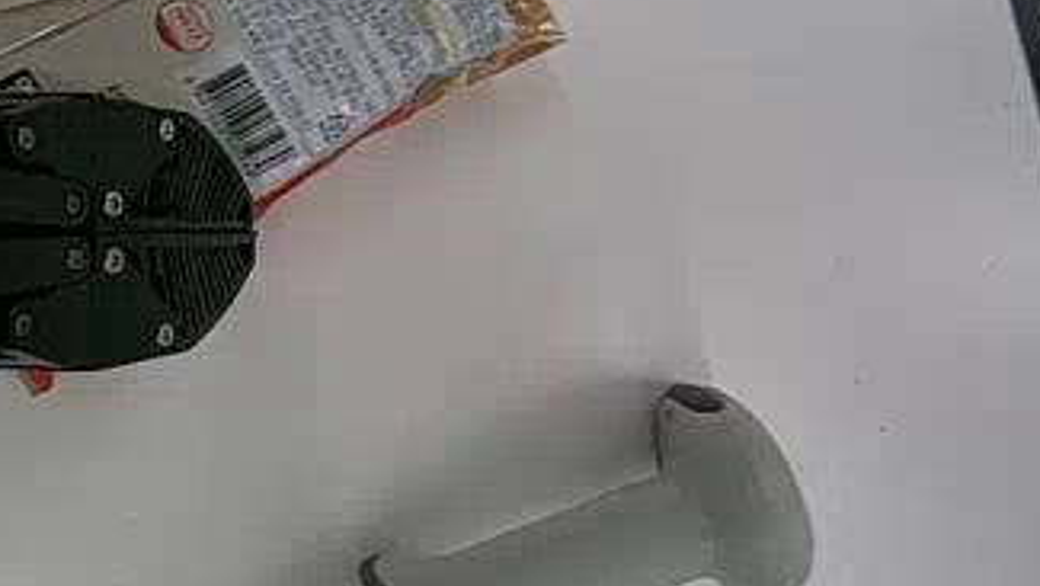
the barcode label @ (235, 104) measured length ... 0.031 m
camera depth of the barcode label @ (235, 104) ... 0.200 m
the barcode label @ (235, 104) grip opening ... 0.016 m
